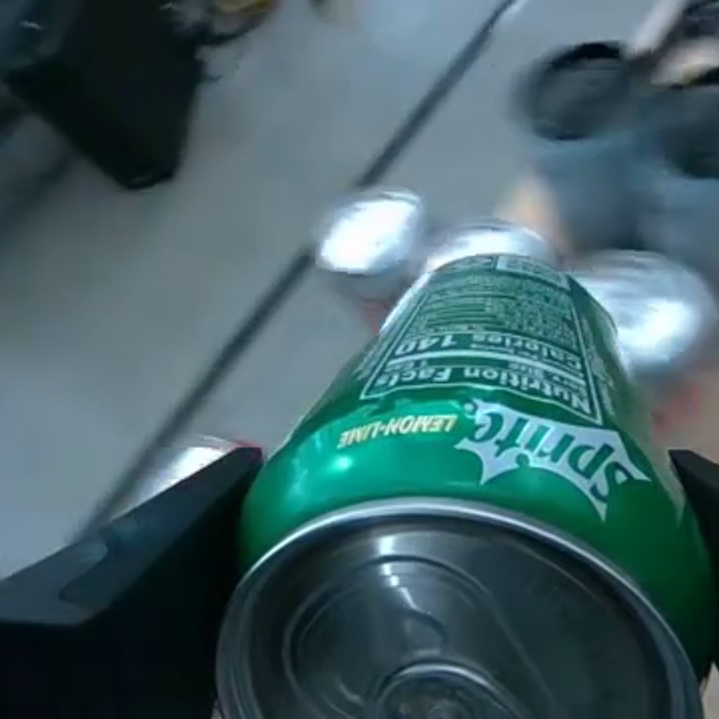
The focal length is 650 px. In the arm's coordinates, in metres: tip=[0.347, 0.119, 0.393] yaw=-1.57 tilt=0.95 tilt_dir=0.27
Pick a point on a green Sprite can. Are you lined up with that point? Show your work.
Green Sprite can: pixel (476, 460)
Where the gripper would land if lowered vertically: (460, 478)
Error right in the image ≈ 0.012 m
Error up in the image ≈ -0.013 m, ignoring height (the point only appears above the landing spot because of the viewpoint)
Image right, in the arm's axes = (cos(yaw), sin(yaw)) = (cos(-1.57), sin(-1.57)) = (0.001, -1.000)
Image up, in the arm's axes = (-sin(yaw), cos(yaw)) = (1.000, 0.001)
Move = error right × image right + error up × image up = 0.012 × (0.001, -1.000) + (-0.013) × (1.000, 0.001) = (-0.013, -0.012) m
Goal = tip + move = (0.347, 0.119) + (-0.013, -0.012) = (0.334, 0.107) m
Distance to move = √((-0.013)² + (-0.012)²) = 0.018 m
Lined up (within 0.02 m)? 0.018 < 0.02, so yes
